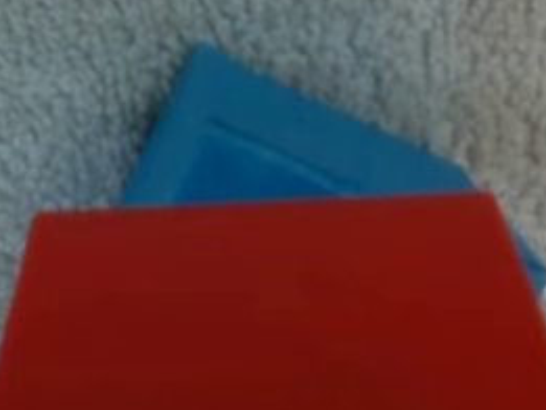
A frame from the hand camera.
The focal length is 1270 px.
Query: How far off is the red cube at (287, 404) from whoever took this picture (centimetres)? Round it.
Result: ~10 cm.
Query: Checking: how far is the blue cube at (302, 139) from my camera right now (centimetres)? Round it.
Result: ~15 cm.
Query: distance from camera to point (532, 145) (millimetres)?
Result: ~168 mm.
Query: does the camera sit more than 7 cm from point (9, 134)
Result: Yes.
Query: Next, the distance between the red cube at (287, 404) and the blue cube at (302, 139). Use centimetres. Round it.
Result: ~6 cm.
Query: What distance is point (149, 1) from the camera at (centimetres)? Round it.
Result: ~15 cm.
